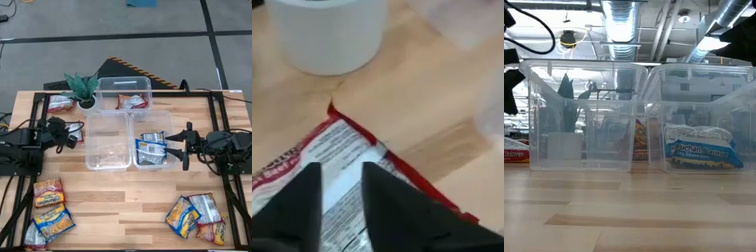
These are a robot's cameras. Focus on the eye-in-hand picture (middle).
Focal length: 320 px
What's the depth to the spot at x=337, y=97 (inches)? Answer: ~11.2 inches
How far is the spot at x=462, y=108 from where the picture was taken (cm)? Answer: ~29.8 centimeters
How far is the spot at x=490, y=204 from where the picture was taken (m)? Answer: ~0.256 meters
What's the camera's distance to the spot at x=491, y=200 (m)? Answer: ~0.258 meters
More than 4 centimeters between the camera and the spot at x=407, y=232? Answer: Yes
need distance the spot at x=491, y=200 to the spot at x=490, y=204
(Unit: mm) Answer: ~4 millimeters
